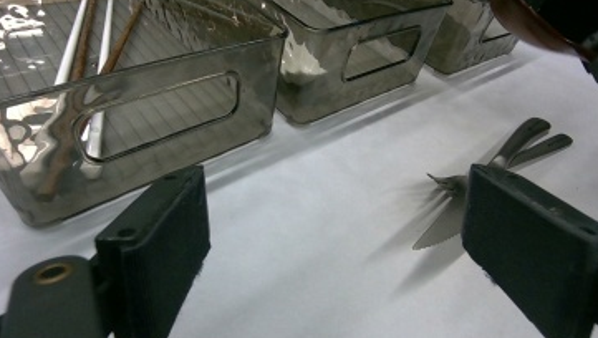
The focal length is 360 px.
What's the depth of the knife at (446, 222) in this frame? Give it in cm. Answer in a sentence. The knife at (446, 222) lies at roughly 22.3 cm from the camera.
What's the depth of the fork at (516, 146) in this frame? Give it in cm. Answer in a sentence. The fork at (516, 146) lies at roughly 27.8 cm from the camera.
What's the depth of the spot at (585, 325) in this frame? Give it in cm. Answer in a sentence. The spot at (585, 325) lies at roughly 6.8 cm from the camera.
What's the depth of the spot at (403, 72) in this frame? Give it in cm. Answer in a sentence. The spot at (403, 72) lies at roughly 30.6 cm from the camera.
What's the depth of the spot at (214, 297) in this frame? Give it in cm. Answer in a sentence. The spot at (214, 297) lies at roughly 17.0 cm from the camera.
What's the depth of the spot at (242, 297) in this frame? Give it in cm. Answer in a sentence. The spot at (242, 297) lies at roughly 17.2 cm from the camera.
